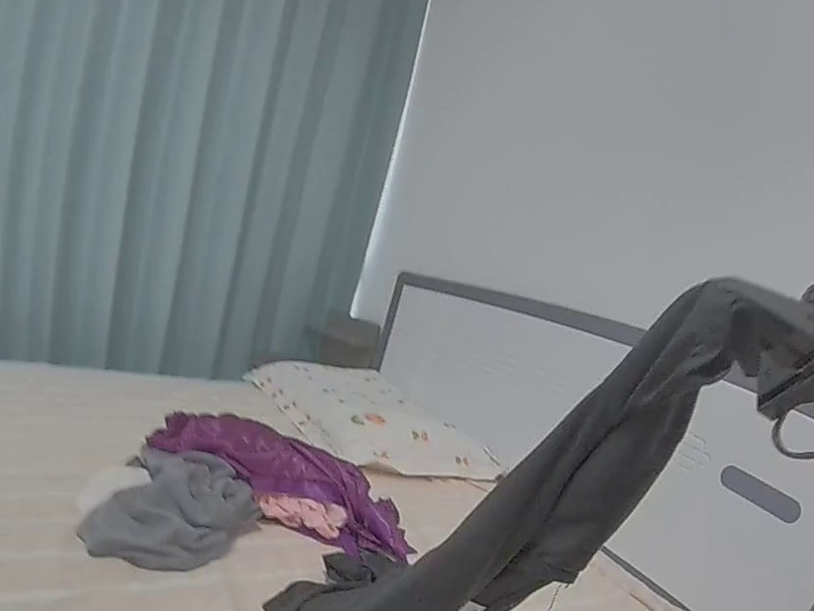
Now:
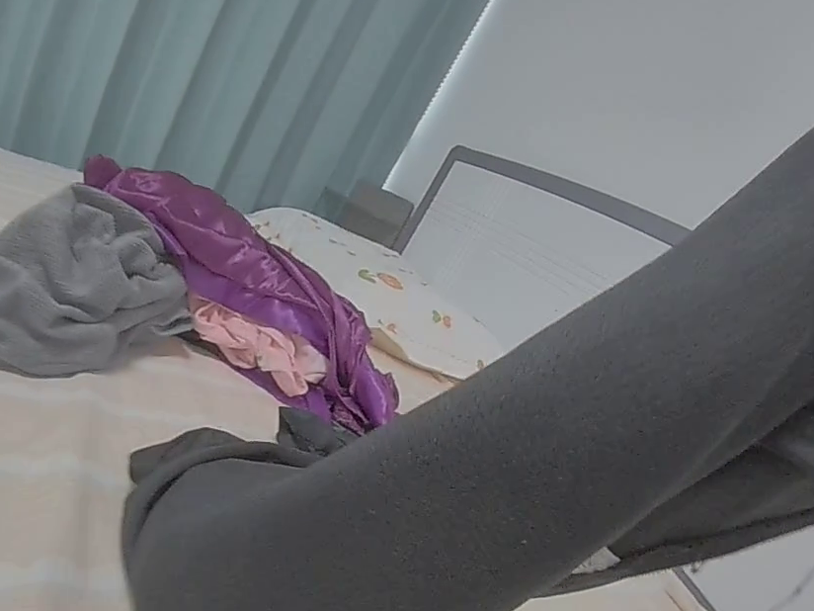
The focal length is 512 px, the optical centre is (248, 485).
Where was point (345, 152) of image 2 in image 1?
[313, 292]
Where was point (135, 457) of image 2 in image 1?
[266, 605]
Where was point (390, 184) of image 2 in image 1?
[356, 310]
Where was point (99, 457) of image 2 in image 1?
[244, 609]
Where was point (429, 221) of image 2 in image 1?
[394, 340]
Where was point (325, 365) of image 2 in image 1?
[346, 513]
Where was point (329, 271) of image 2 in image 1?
[329, 421]
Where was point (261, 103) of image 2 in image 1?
[237, 272]
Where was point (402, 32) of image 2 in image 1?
[334, 181]
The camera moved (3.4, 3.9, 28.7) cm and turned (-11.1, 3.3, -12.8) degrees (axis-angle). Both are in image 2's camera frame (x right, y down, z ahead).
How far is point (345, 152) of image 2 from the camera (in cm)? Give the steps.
Match in image 1: (313, 292)
Lens distortion: too large to triangulate
Depth ≈ 147.2 cm
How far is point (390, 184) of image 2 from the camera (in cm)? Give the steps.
Match in image 1: (356, 310)
Lens distortion: too large to triangulate
Depth ≈ 148.8 cm
